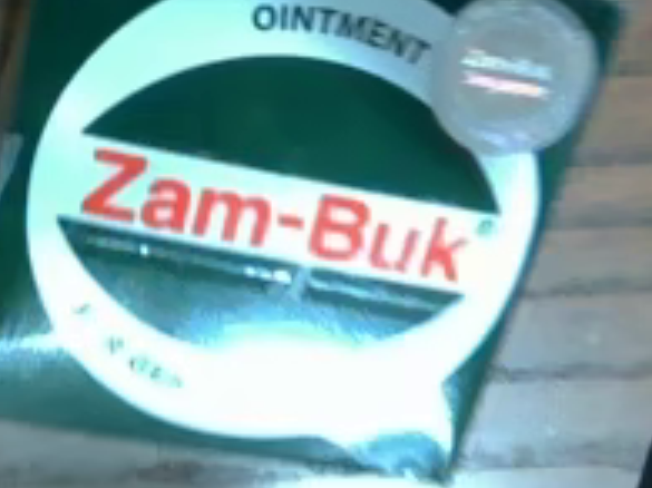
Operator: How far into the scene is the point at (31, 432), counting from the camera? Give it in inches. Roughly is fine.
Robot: 6 in
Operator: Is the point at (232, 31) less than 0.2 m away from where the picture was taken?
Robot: yes
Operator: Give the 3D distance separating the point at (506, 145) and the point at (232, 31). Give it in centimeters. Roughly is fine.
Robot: 3 cm
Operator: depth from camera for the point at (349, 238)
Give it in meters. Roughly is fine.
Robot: 0.12 m
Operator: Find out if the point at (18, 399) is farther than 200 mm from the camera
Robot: no
